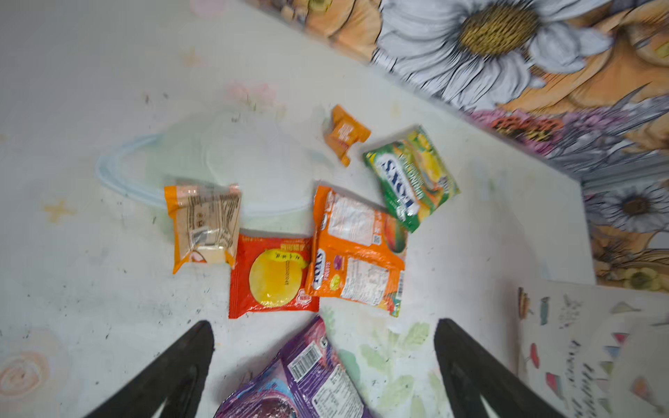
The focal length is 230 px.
camera depth of the spot at pixel (79,370): 20.9 cm
camera depth of the spot at pixel (604,187): 63.1 cm
camera depth of the spot at pixel (535,268): 47.2 cm
camera depth of the spot at pixel (573,360): 28.0 cm
camera depth of the spot at pixel (525,107): 48.5 cm
camera depth of the spot at pixel (375,248): 31.0 cm
viewer distance to the spot at pixel (551,134): 54.2 cm
